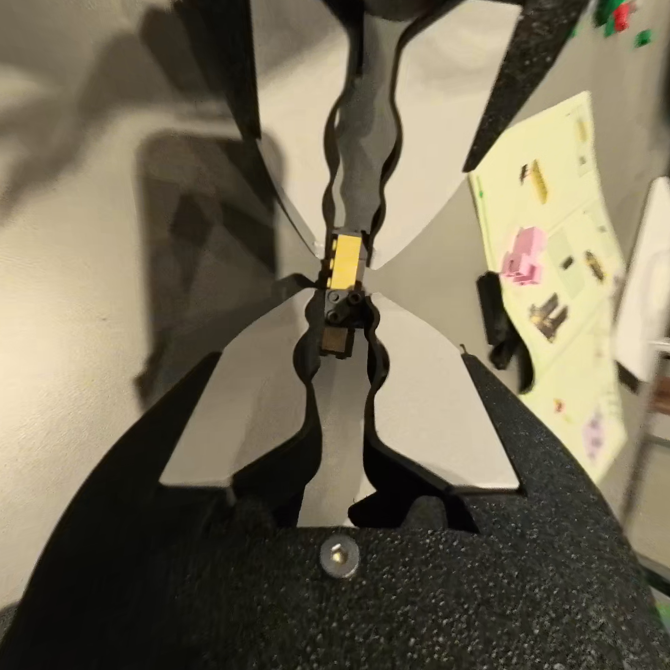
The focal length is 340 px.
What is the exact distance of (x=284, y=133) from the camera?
0.345 ft

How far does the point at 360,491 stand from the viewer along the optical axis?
192 mm

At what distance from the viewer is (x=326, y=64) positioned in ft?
0.296

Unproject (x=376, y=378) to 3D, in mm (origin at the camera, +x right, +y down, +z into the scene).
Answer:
(12, 12, 97)

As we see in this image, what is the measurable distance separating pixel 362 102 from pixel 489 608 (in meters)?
0.185

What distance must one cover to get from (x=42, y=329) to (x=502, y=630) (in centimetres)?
13.3

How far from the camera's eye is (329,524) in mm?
182

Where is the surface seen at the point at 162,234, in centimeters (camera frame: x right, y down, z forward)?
(-6.1, -3.6, 12.1)

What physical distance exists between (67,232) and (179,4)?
3.42 inches

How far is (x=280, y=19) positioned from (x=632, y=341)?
500mm

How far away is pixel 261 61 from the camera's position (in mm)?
92

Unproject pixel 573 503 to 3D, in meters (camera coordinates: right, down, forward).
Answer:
(0.042, 0.030, 0.060)

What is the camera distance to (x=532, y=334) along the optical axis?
246 millimetres

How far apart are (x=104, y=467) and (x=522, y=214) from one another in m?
0.278

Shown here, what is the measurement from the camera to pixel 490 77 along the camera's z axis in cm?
8.6

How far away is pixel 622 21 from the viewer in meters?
0.272

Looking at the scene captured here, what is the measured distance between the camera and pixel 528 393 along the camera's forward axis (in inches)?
10.54

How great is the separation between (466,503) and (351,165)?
14.9 cm
